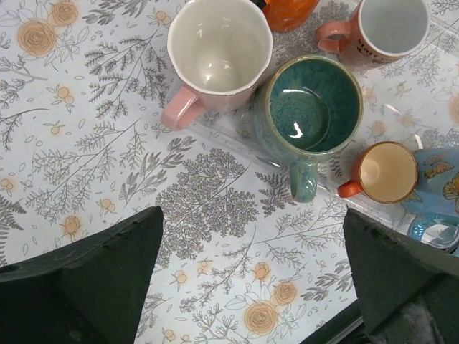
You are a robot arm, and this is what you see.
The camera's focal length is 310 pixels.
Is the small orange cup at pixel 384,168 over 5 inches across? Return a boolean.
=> false
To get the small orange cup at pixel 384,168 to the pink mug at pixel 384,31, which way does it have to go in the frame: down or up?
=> up
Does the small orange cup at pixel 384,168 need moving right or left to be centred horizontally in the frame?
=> left
